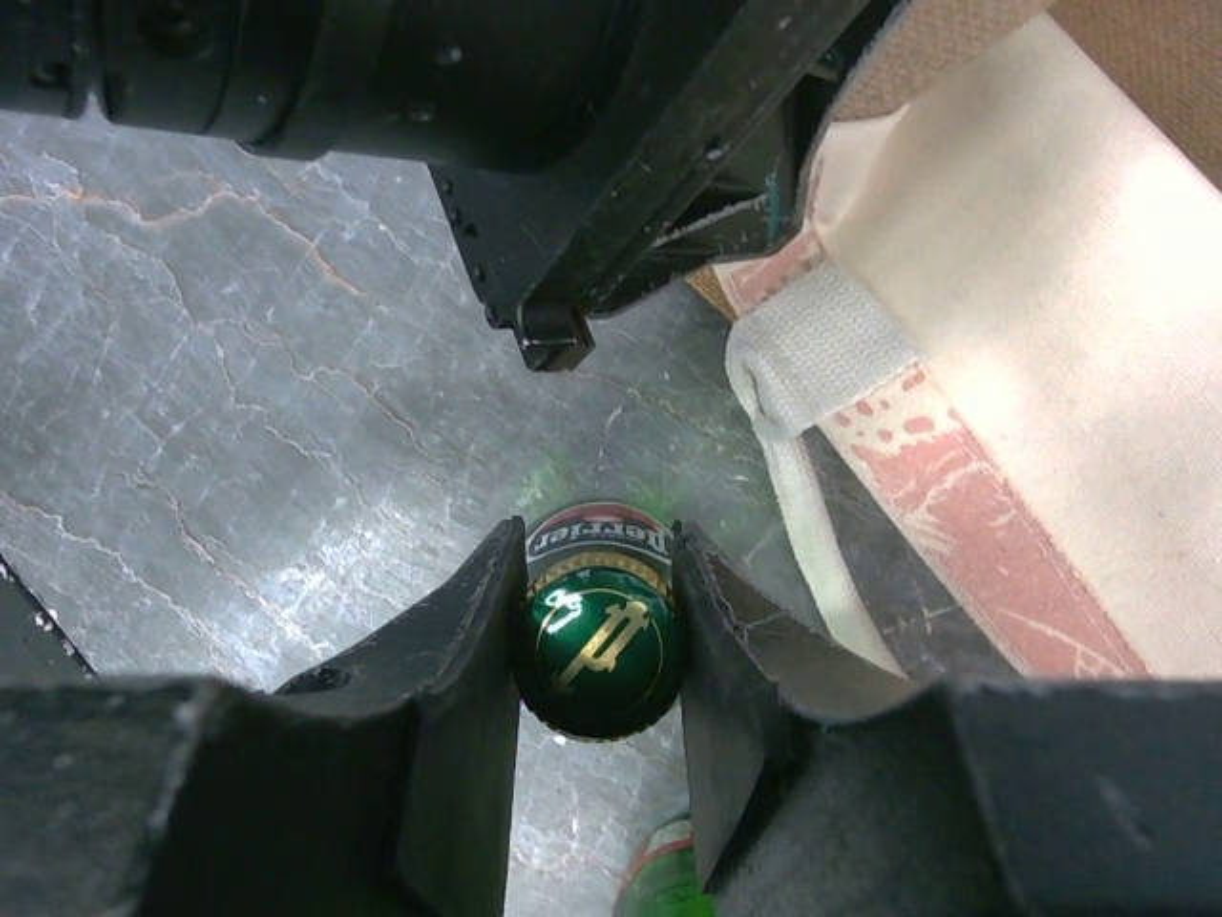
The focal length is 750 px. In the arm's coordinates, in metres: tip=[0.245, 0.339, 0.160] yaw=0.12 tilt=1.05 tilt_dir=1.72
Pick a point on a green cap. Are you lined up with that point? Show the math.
Green cap: pixel (596, 646)
Spot straight below the gripper: (601, 545)
Offset right in the image ≈ 0.000 m
Offset up in the image ≈ -0.017 m
Image right, in the arm's axes = (cos(yaw), sin(yaw)) = (cos(0.12), sin(0.12)) = (0.993, 0.120)
Image up, in the arm's axes = (-sin(yaw), cos(yaw)) = (-0.120, 0.993)
Move = offset right × image right + offset up × image up = 0.000 × (0.993, 0.120) + (-0.017) × (-0.120, 0.993) = (0.002, -0.017) m
Target = tip + move = (0.245, 0.339) + (0.002, -0.017) = (0.247, 0.322) m
Distance to move = √(0.002² + (-0.017)²) = 0.017 m
Lined up (within 0.02 m)? 0.017 < 0.02, so yes
